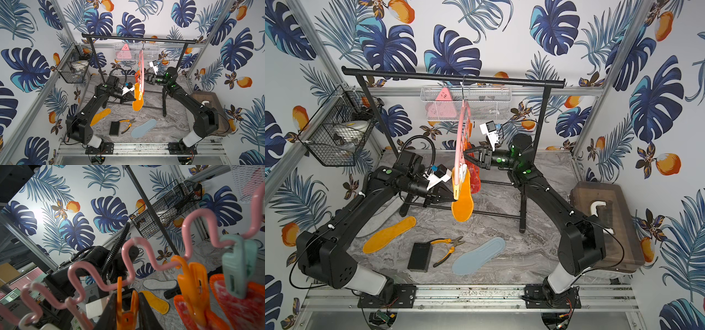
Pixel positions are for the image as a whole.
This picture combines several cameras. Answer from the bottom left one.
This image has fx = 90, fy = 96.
Q: How far are the gripper fingertips from the orange peg at [127, 313]? Measure in m.
A: around 0.021 m
